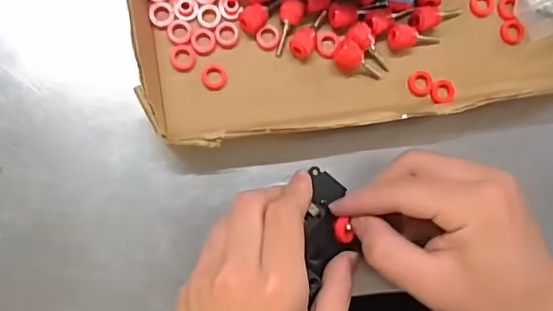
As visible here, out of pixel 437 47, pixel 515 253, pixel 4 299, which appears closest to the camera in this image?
pixel 515 253

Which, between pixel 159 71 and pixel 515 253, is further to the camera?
pixel 159 71

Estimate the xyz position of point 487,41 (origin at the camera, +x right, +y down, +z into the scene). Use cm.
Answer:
(14.4, -7.8, 33.6)

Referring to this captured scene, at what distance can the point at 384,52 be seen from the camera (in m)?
0.327

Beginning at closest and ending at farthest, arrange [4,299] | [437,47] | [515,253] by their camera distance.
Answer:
[515,253] → [4,299] → [437,47]

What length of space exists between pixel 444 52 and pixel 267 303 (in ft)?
0.682

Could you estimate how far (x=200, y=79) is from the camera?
1.027 ft

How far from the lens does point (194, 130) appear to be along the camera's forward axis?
309mm

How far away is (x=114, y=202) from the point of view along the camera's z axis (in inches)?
12.23

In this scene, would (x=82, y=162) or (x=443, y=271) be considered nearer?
(x=443, y=271)

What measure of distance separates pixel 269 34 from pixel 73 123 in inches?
5.40

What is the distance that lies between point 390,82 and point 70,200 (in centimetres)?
22.0

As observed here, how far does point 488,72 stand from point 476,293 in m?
0.164

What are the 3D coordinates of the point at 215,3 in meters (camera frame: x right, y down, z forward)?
(-0.039, -0.096, 0.313)

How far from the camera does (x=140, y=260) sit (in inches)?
12.12

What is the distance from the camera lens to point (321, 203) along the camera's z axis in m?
0.301

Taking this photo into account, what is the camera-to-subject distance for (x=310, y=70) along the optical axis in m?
0.323

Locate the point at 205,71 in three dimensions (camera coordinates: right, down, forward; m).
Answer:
(-0.045, -0.053, 0.312)

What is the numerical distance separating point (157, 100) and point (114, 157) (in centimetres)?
4.5

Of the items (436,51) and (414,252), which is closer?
(414,252)

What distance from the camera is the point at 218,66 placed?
1.024 ft

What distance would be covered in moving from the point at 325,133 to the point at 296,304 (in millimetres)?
136

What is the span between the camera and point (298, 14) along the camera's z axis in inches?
12.30
